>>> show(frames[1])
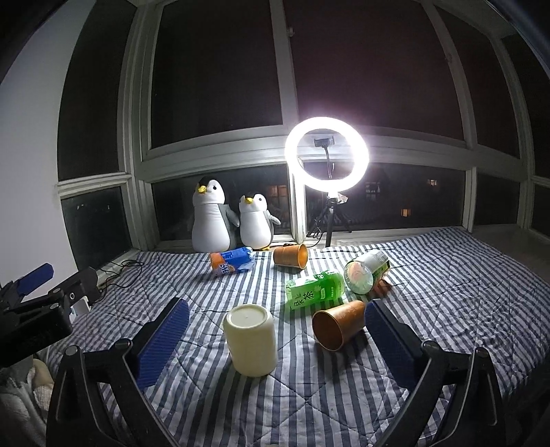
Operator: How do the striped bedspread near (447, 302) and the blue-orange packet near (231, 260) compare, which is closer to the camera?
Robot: the striped bedspread
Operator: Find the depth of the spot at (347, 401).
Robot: 214 millimetres
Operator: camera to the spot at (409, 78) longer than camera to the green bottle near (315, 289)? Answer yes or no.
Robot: yes
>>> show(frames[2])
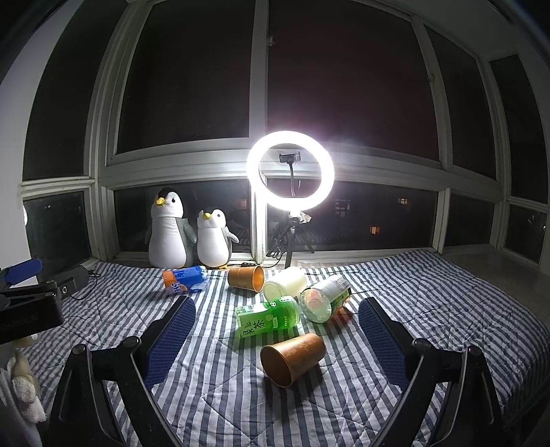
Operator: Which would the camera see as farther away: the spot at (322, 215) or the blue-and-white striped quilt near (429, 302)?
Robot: the spot at (322, 215)
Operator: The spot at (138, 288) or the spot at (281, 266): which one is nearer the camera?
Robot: the spot at (138, 288)
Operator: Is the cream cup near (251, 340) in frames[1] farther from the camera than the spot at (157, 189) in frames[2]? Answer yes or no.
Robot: no
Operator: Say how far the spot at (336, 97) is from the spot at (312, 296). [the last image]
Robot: 761 millimetres
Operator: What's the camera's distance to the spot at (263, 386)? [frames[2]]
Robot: 272 millimetres
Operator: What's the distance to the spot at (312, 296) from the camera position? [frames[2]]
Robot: 432 millimetres
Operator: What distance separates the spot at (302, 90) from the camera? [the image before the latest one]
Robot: 687 millimetres
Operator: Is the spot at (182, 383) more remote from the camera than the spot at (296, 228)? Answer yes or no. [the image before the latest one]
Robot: no
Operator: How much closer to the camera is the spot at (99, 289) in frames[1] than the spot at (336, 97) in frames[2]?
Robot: 184 millimetres
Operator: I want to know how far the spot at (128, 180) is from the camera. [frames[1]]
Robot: 780 millimetres
